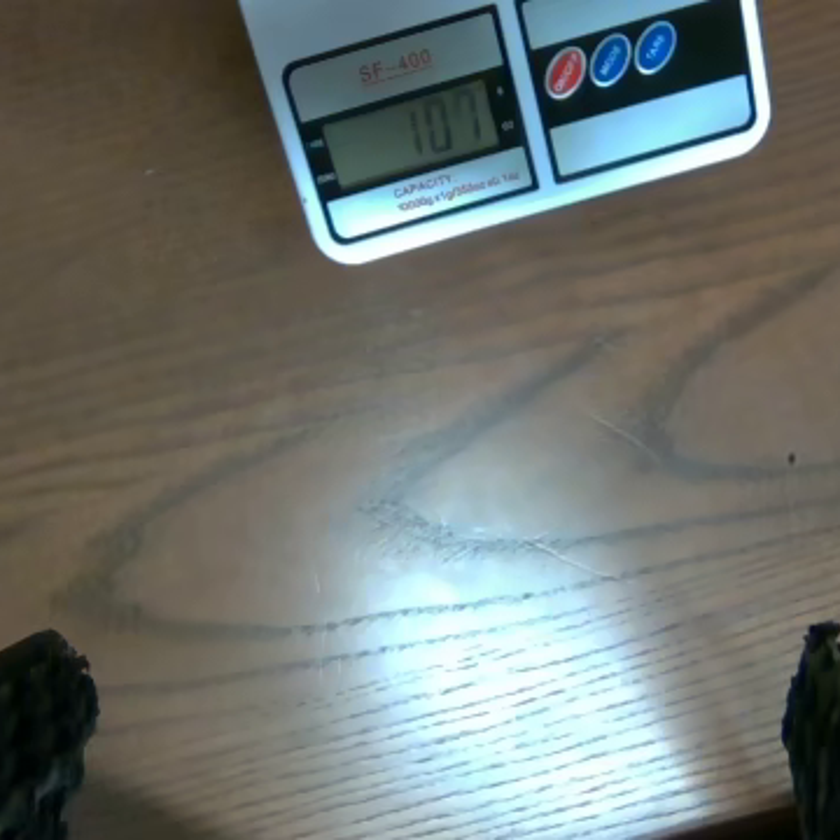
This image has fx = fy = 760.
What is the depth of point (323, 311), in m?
0.26
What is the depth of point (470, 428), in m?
0.27
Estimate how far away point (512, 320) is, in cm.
26.3
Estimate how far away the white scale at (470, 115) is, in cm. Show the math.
Actual size ≈ 15.3 cm
Edges: (281, 131), (764, 131)
Apparent size = 764 - 281 = 483 px
Distance = focal length × actual size / apparent size = 760 × 15.3 / 483 = 24.1 cm
